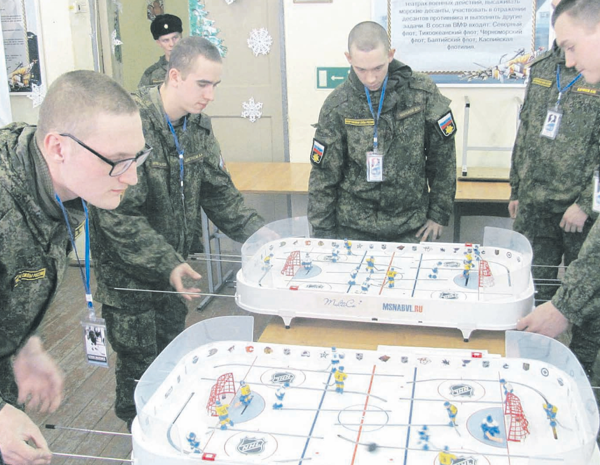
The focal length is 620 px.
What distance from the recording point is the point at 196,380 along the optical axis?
1780 mm

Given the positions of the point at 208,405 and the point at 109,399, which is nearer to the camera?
the point at 208,405

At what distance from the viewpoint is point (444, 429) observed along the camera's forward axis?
5.01 ft

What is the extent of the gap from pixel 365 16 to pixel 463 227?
1.70 meters

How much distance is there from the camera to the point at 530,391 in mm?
1685

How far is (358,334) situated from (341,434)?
0.65 metres

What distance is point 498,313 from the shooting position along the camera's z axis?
204 cm

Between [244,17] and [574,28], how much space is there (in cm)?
315

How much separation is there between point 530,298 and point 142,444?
1.34 m

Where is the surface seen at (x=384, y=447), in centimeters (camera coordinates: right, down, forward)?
(20, 50, 146)

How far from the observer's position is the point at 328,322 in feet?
7.34

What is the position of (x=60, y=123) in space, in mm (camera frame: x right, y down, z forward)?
(-616, -280, 1593)

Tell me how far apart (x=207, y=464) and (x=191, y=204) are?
4.74 feet

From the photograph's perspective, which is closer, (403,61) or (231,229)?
(231,229)

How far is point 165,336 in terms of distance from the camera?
2801 mm

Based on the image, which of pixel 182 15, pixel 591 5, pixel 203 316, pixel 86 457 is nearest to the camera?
pixel 86 457

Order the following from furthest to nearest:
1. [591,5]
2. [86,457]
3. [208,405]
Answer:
1. [591,5]
2. [208,405]
3. [86,457]

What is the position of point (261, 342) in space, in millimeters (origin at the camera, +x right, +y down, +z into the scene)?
(-125, 361, 2039)

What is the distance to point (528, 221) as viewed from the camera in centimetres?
315

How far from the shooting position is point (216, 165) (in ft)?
9.07

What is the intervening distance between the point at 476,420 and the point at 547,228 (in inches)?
71.7

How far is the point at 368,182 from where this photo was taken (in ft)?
9.82
